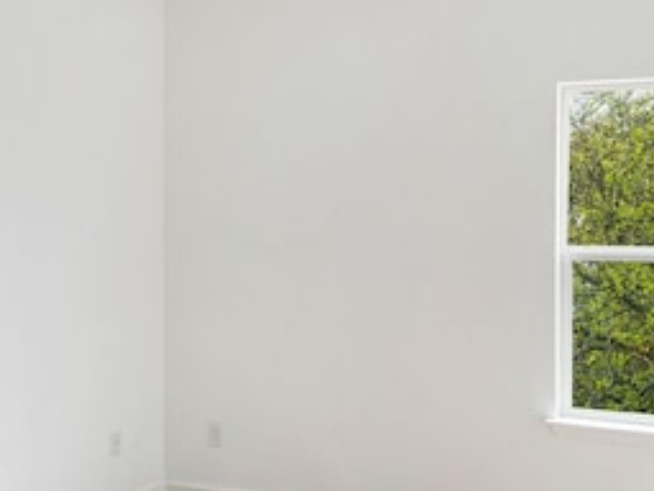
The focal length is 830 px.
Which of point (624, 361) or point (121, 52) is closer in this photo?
point (624, 361)

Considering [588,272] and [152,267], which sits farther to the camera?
[152,267]

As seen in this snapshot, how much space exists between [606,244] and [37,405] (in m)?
2.48

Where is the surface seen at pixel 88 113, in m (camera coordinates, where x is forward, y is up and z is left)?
(3.90, 0.59, 1.04)

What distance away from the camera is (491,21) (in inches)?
139

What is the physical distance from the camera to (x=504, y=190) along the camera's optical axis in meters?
3.52

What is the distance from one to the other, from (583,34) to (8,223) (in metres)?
2.46

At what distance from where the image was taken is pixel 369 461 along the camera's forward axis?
12.7 feet

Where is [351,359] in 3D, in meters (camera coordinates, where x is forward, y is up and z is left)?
(3.90, -0.52, -0.13)

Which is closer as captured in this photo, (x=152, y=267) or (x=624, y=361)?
(x=624, y=361)

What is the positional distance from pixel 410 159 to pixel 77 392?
1.79 metres

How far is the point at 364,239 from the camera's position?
12.6ft

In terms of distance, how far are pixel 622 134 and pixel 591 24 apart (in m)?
0.48

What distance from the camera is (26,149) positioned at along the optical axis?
3614 millimetres

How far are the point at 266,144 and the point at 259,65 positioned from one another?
15.1 inches

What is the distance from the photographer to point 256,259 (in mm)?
4114

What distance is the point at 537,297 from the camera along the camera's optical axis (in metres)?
3.46

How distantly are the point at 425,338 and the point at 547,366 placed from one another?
57 centimetres

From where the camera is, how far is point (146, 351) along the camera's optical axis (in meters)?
4.27

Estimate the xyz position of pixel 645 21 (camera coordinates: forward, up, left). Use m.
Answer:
(3.22, 0.91, -1.30)

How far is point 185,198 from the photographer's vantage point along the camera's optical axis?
14.1 ft
